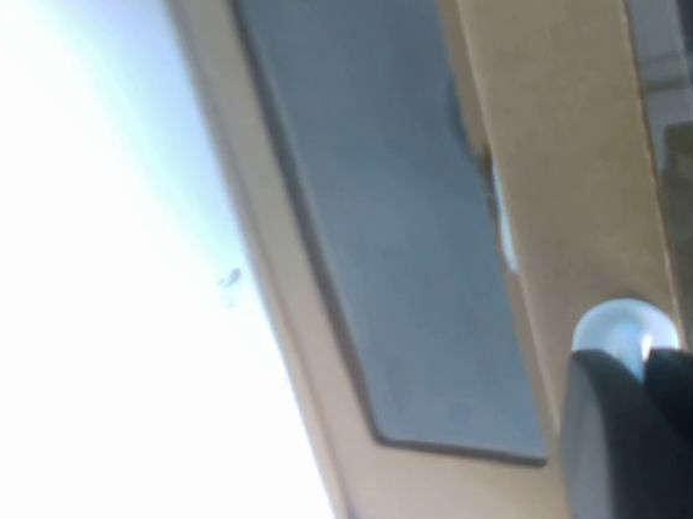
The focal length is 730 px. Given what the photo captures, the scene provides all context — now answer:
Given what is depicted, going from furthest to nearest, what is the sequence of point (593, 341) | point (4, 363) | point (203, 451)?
point (203, 451) > point (4, 363) > point (593, 341)

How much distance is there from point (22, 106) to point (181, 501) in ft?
0.481

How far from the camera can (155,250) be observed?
0.885 ft

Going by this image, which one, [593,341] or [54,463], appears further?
[54,463]

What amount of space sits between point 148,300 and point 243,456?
2.98 inches

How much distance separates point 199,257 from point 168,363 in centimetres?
4.2

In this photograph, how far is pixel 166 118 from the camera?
0.911ft

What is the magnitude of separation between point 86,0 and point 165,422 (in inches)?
5.91

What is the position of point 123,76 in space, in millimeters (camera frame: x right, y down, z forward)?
(-79, -66, 265)

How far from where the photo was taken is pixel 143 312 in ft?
0.863

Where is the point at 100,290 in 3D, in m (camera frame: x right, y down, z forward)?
(-0.083, 0.011, 0.251)

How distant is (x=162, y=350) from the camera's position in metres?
0.268

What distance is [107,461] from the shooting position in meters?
0.247

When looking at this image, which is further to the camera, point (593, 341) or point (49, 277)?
point (49, 277)

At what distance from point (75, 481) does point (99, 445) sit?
13 mm

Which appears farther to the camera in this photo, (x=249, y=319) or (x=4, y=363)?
(x=249, y=319)

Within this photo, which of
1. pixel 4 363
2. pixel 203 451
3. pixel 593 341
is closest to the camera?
pixel 593 341

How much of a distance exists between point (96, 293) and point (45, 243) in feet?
0.079

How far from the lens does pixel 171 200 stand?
27.7 centimetres

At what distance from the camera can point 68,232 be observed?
0.244 m

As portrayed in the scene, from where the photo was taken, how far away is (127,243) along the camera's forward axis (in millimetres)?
261

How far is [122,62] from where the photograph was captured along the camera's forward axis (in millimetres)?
265

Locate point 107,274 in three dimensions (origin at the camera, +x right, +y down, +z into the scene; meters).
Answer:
(-0.082, 0.005, 0.254)
